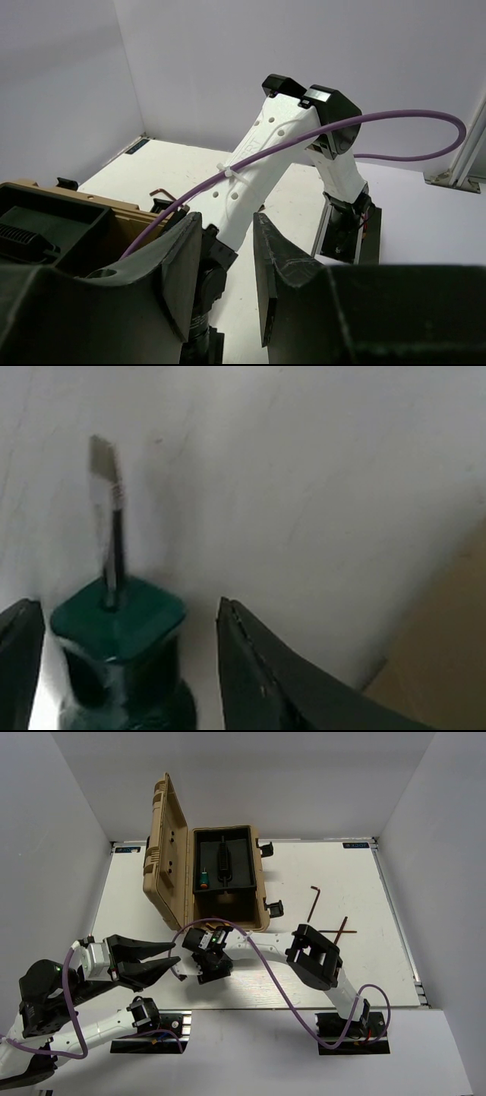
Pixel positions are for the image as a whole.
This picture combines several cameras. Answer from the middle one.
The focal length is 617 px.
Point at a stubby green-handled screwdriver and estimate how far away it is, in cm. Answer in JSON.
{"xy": [122, 699], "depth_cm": 13.0}
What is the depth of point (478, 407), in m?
0.123
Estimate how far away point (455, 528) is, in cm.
14.2
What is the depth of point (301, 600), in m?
0.152
